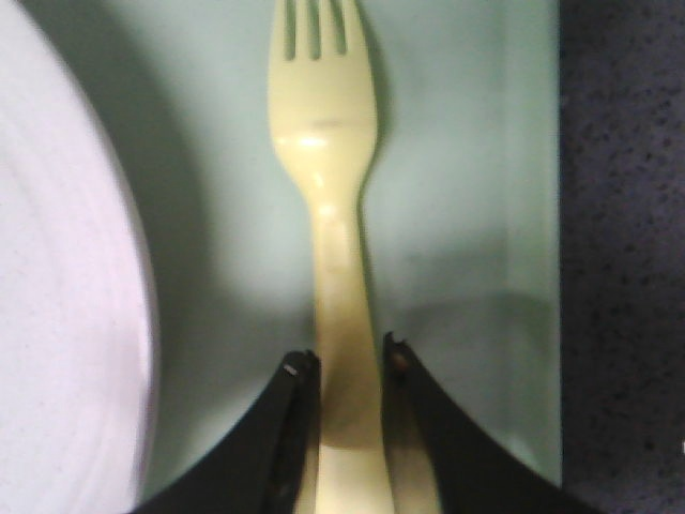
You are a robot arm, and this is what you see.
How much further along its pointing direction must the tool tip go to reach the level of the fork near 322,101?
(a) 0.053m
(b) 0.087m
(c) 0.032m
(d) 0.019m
c
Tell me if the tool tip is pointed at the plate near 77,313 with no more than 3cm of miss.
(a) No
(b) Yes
a
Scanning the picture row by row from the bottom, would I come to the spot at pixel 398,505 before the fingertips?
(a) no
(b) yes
b
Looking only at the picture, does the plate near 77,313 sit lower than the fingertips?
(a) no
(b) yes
a
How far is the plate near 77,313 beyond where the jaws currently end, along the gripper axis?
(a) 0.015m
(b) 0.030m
b
